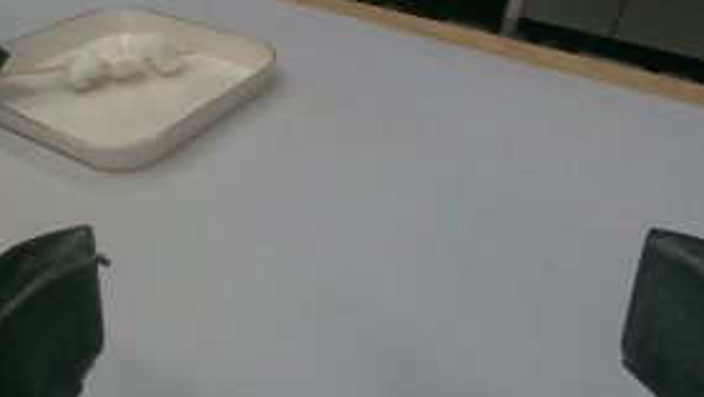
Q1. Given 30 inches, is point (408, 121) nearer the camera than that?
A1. yes

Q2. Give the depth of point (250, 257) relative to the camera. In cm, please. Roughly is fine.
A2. about 22 centimetres

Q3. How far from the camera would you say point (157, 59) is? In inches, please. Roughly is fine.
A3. about 14 inches

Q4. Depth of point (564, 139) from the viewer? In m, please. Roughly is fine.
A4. about 0.33 metres

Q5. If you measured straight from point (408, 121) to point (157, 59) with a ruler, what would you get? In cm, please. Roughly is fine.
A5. about 17 centimetres

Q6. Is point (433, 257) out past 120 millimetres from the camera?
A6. yes

